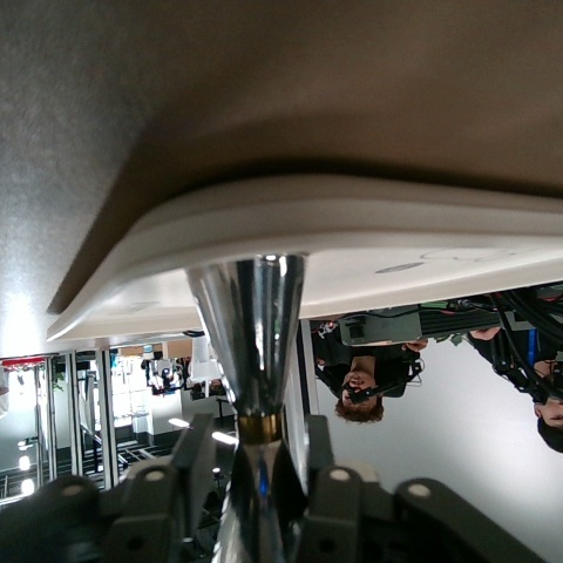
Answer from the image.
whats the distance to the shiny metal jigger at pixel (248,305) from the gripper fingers About 86 mm from the shiny metal jigger at pixel (248,305).
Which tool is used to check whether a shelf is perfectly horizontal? A spirit level
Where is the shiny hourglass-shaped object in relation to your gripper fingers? It is between your gripper fingers.
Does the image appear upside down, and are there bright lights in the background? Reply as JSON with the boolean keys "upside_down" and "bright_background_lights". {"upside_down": true, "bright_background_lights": true}
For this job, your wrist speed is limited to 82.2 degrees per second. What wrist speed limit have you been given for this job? The wrist speed limit is 82.2 degrees per second.
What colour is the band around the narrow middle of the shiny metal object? The band is gold.
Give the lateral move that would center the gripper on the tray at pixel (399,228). About 29 mm right, I think.
